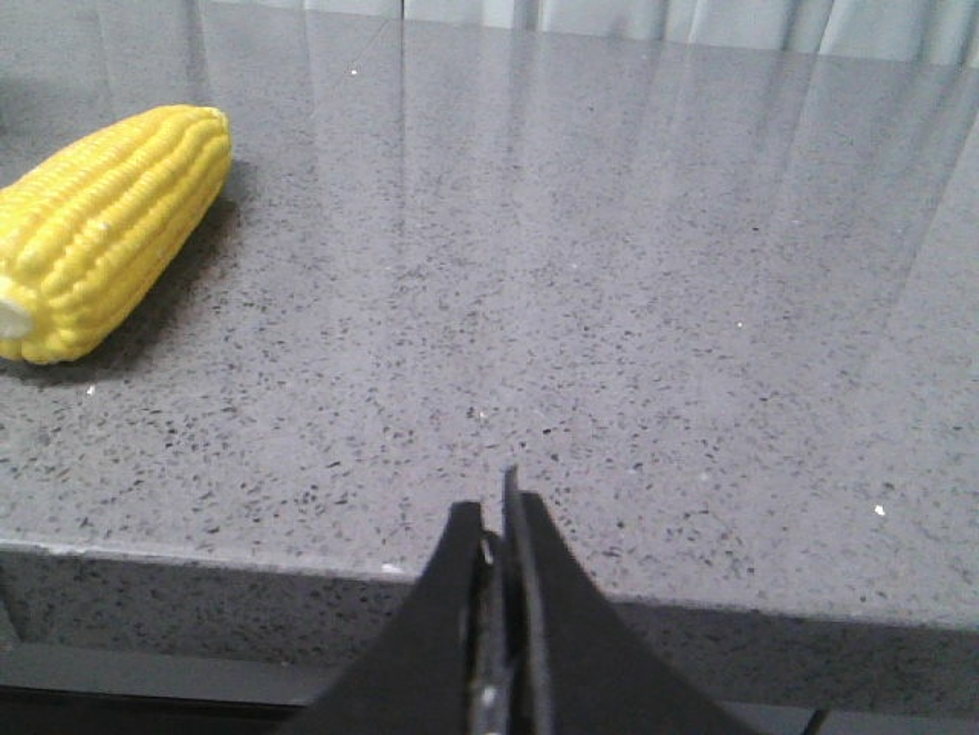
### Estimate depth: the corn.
231 mm

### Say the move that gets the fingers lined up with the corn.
121 mm left, 27 mm up

